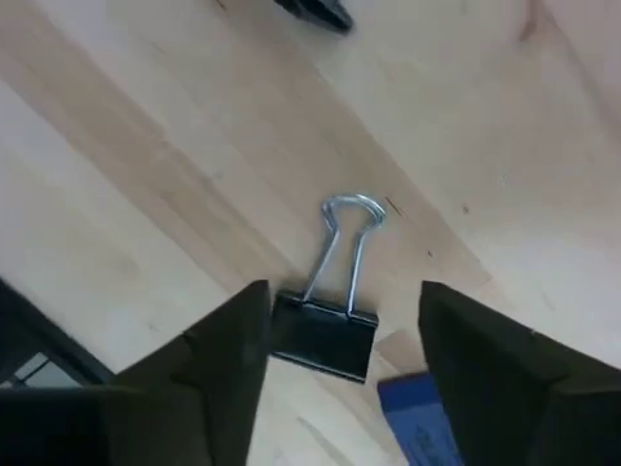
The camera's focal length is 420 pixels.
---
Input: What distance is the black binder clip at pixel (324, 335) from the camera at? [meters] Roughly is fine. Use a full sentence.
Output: In this image, the depth of the black binder clip at pixel (324, 335) is roughly 0.13 m.
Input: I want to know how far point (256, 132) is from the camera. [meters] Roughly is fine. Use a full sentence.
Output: The depth at point (256, 132) is 0.11 m.
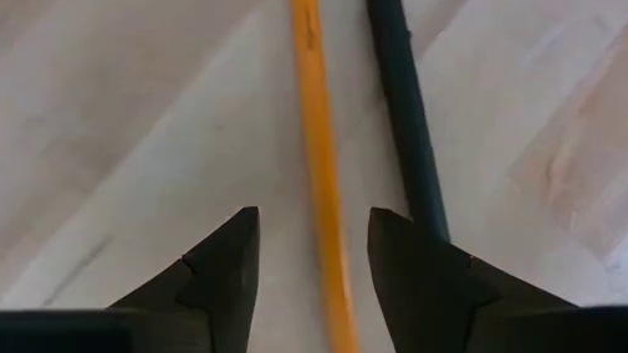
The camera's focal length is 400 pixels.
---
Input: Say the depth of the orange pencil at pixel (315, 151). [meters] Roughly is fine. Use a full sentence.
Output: The picture puts the orange pencil at pixel (315, 151) at a depth of 0.12 m.
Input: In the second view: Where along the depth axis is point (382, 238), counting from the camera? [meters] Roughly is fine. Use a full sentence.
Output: The distance between the lens and point (382, 238) is 0.10 m.
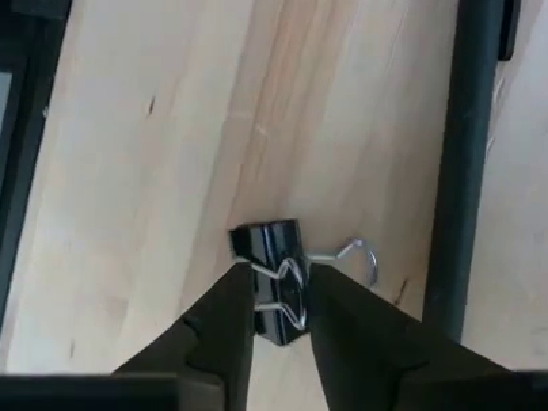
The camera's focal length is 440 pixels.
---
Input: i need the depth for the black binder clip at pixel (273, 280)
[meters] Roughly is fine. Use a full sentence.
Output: The range from the camera to the black binder clip at pixel (273, 280) is 0.12 m.
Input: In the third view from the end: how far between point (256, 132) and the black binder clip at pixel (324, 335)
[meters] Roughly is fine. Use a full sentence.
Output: Going straight from point (256, 132) to the black binder clip at pixel (324, 335) covers 0.06 m.
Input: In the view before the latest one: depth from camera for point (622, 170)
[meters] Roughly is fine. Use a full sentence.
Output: From where the picture was taken, point (622, 170) is about 0.13 m away.
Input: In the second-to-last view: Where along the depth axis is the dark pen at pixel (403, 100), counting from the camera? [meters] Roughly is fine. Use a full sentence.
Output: The dark pen at pixel (403, 100) has a depth from the camera of 0.12 m.
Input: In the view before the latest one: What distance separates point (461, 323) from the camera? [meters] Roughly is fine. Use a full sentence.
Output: Judging by eye, point (461, 323) is 0.07 m from the camera.
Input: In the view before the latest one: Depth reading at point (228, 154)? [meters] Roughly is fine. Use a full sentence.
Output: The camera sees point (228, 154) at a depth of 0.11 m.
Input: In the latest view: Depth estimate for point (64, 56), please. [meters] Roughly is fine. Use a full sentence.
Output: Relative to the camera, point (64, 56) sits at a depth of 0.15 m.
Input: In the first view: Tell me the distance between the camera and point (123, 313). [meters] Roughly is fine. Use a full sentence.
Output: Looking through the camera, point (123, 313) is about 0.15 m away.
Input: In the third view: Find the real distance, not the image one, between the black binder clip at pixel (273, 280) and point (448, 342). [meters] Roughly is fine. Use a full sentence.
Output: The distance of the black binder clip at pixel (273, 280) from point (448, 342) is about 0.06 m.
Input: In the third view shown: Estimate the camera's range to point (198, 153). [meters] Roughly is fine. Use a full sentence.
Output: The camera is separated from point (198, 153) by 0.14 m.
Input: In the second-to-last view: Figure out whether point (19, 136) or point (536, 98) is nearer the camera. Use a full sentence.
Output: Comparing point (536, 98) and point (19, 136), the smaller distance from the camera belongs to point (19, 136).
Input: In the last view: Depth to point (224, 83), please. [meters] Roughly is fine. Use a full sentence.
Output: The range from the camera to point (224, 83) is 0.13 m.
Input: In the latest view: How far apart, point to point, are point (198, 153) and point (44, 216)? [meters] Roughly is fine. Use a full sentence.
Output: The estimated distance from point (44, 216) to point (198, 153) is 0.07 m.
